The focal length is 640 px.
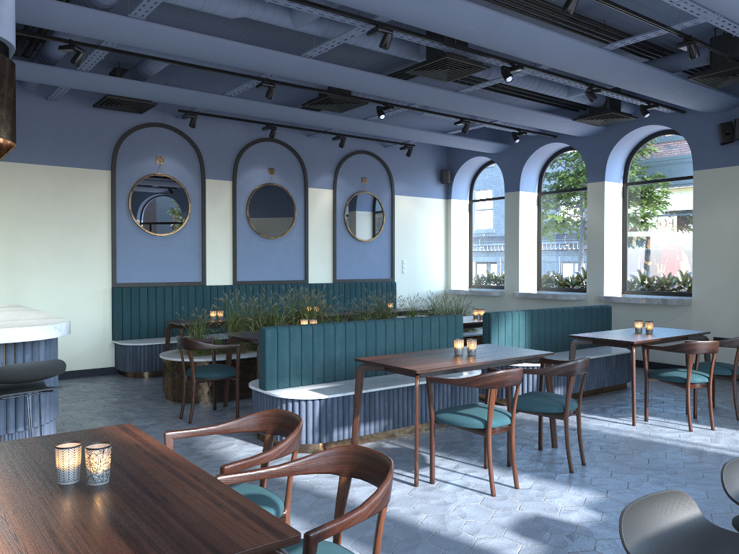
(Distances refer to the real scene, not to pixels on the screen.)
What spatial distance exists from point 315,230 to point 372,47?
439cm

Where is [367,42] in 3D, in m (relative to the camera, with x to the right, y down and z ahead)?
(-0.02, -2.27, 6.21)

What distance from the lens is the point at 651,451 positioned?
496 centimetres

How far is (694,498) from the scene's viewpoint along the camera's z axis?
3.96 meters

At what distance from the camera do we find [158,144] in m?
8.77

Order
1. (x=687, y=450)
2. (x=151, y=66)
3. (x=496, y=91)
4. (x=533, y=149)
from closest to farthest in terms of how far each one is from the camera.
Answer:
(x=687, y=450)
(x=151, y=66)
(x=496, y=91)
(x=533, y=149)

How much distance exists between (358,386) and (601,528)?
1901 mm

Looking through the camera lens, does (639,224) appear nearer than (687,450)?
No

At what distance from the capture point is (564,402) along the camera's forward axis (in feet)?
14.9

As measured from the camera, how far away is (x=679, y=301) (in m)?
8.37

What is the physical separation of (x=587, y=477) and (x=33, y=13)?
17.6ft

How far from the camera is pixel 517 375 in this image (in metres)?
4.05

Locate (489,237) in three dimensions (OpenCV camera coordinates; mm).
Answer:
(2235, -732, 11903)

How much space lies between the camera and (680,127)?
8525 mm

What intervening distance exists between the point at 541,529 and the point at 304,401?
2.03 meters

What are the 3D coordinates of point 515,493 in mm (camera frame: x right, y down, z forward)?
(921, 1367, 4035)

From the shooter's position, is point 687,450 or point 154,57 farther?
point 154,57

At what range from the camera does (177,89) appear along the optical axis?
7336mm

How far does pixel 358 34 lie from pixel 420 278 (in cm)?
649

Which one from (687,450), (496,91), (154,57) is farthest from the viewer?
(496,91)

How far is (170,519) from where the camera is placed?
1.73m

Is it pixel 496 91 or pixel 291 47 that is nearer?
pixel 291 47

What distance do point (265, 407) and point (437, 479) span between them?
60.9 inches
